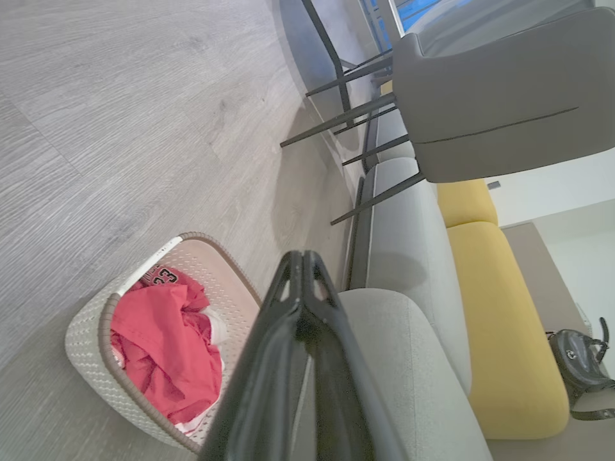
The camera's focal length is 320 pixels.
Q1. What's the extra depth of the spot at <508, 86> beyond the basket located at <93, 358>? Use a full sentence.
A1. The difference in camera distance, the spot at <508, 86> minus the basket located at <93, 358>, is 433 millimeters.

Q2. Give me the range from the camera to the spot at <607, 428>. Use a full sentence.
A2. The spot at <607, 428> appears at a camera distance of 1267 millimeters.

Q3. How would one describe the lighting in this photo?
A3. The scene is brightly lit, with a somewhat washed-out appearance.

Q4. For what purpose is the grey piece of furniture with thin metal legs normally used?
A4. Sitting on

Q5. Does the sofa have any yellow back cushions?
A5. Yes, it does.

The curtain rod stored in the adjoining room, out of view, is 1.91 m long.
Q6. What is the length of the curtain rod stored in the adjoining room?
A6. 1.91 m

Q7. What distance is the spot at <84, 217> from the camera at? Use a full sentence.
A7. The range from the camera to the spot at <84, 217> is 478 millimeters.

